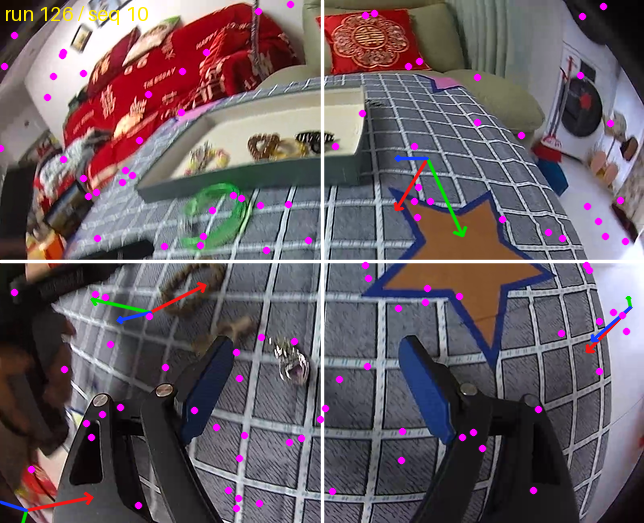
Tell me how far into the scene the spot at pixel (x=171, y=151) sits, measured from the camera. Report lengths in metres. 0.303
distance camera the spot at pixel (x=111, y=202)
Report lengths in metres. 0.332
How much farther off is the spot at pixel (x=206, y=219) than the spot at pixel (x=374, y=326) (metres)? 0.081
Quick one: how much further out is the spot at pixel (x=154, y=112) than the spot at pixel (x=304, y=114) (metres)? 0.731
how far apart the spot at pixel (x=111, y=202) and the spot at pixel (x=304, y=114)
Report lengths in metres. 0.380
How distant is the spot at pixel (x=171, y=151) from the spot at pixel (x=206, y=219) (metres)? 0.194
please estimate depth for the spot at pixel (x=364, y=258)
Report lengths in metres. 0.173
